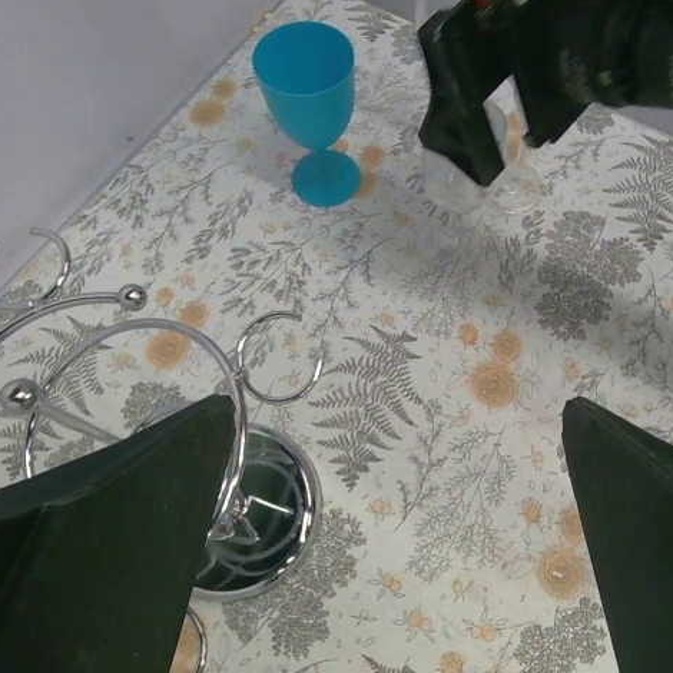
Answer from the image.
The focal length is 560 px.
the goblet at (305, 57) side relative to gripper (left/right) = left
the goblet at (305, 57) camera depth (m) = 0.495
